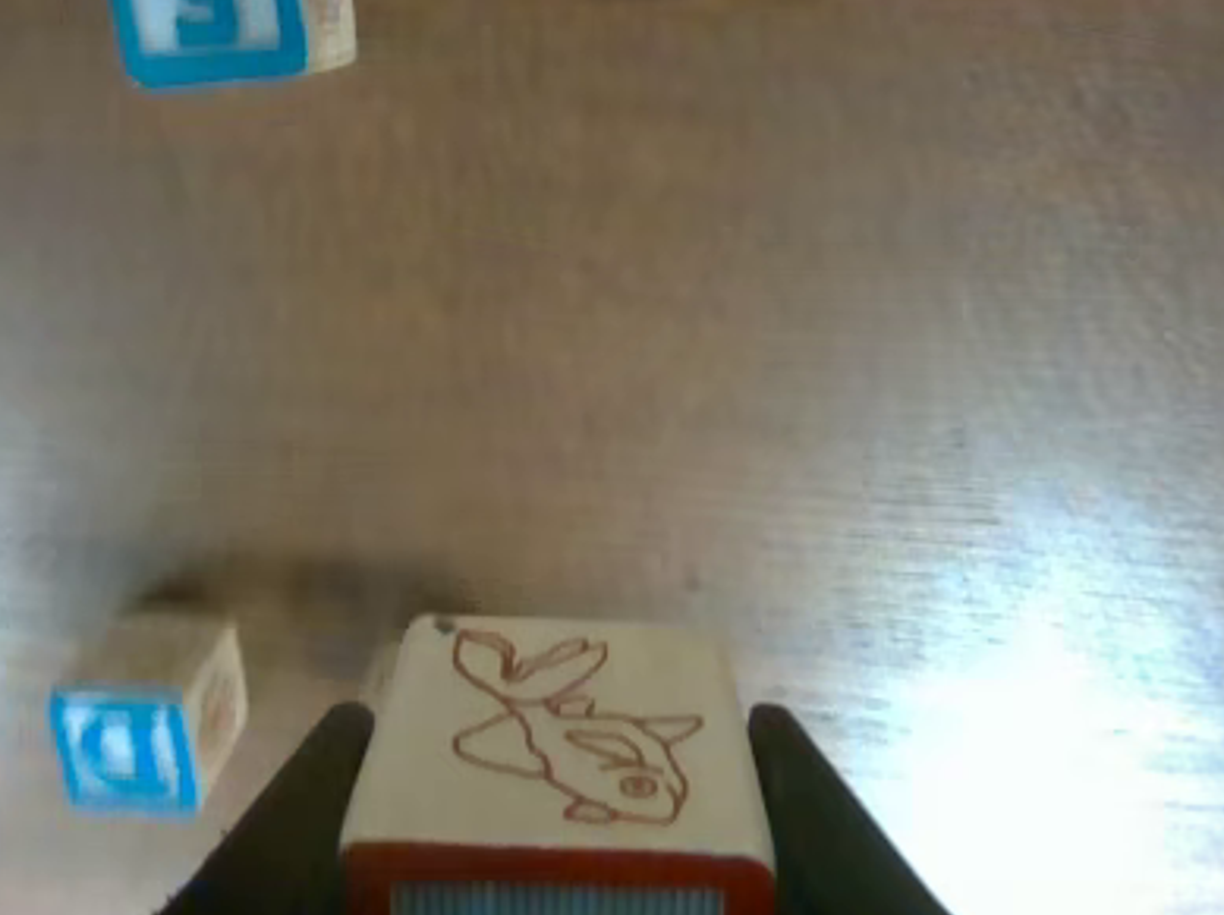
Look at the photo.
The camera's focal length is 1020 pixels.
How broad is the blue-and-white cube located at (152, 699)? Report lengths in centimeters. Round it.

4 cm

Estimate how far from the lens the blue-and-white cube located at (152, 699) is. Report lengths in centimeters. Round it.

21 cm

